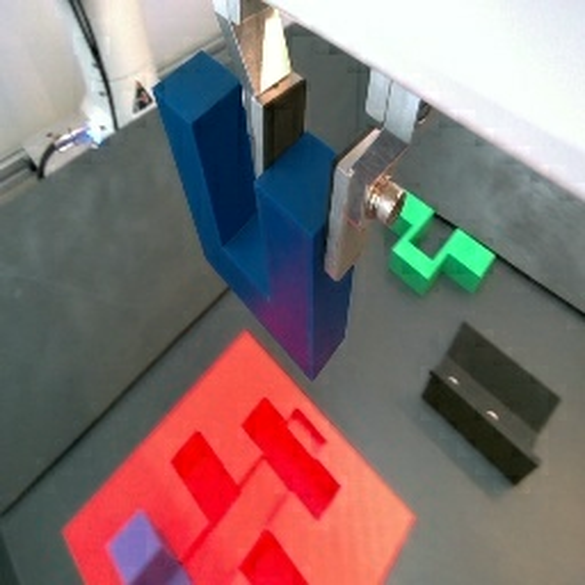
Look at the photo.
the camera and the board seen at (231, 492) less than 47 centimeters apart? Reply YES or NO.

YES.

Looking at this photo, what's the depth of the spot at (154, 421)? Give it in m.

About 0.432 meters.

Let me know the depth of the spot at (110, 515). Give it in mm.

About 330 millimeters.

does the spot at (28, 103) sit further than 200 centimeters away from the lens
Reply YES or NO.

NO.

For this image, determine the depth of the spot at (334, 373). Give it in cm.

About 46.0 centimeters.

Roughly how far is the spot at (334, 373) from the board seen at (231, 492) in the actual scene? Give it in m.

About 0.167 meters.

